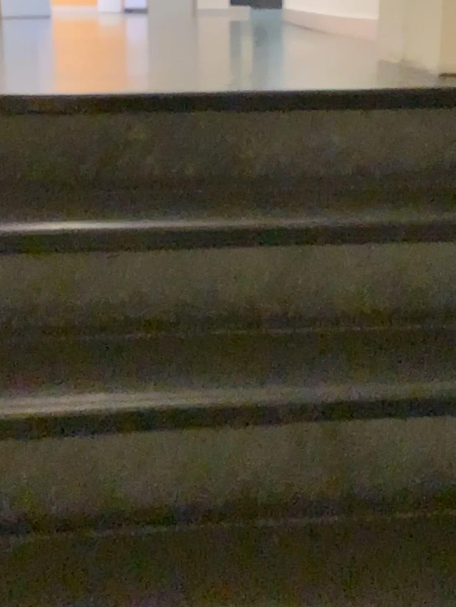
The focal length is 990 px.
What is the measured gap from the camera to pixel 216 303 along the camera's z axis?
147cm

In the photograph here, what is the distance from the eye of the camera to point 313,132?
170cm

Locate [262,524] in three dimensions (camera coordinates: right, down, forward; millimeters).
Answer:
(44, 277, 1258)

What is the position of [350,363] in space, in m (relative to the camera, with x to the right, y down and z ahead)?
(0.18, 0.09, 1.42)

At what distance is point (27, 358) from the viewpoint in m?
1.42

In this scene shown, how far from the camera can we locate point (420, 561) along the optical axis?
121 centimetres

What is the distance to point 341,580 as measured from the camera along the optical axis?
1179 mm

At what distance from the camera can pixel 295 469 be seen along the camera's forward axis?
4.14 ft

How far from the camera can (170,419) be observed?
4.04 feet

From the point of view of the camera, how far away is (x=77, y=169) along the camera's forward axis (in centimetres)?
165

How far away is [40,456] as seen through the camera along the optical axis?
1230 mm

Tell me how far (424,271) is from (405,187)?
0.82 ft

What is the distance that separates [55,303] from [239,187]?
39 cm

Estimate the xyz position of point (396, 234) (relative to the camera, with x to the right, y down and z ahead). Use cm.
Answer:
(25, -10, 148)
